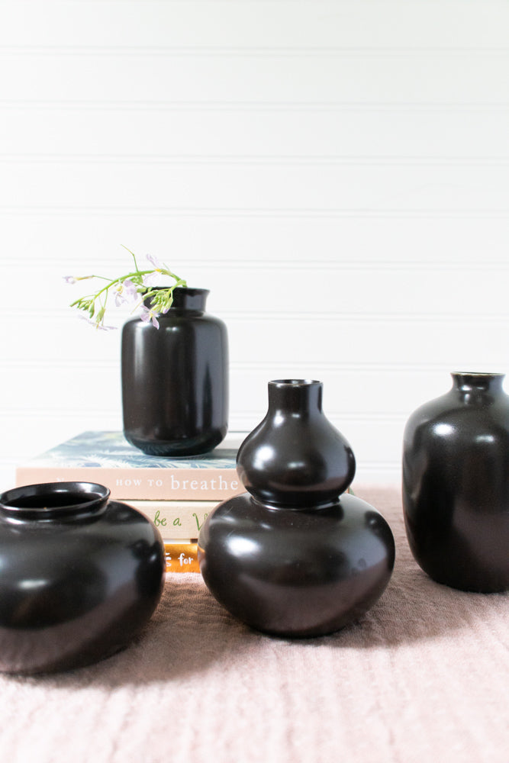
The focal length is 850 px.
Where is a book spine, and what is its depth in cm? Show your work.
Location: (143, 481)
Endpoints: (16, 474), (242, 487)
Apparent size = sqrt((242 - 16)^2 + (487 - 474)^2) = 226 px
Physical size ≈ 14.6 cm
Distance = focal length * physical size / apparent size = 850 * 14.6 / 226 = 54.9 cm
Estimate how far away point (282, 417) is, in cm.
46.9
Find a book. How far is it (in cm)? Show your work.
Location: (134, 470)
Endpoints: (20, 465), (240, 481)
Apparent size = sqrt((240 - 20)^2 + (481 - 465)^2) = 221 px
Physical size ≈ 14.3 cm
Distance = focal length * physical size / apparent size = 850 * 14.3 / 221 = 55.0 cm
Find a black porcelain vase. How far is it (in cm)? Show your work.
Location: (297, 526)
Endpoints: (290, 379), (299, 635)
Apparent size = sqrt((299 - 290)^2 + (635 - 379)^2) = 256 px
Physical size ≈ 13.7 cm
Distance = focal length * physical size / apparent size = 850 * 13.7 / 256 = 45.5 cm
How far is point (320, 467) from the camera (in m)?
0.455
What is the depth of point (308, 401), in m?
0.471
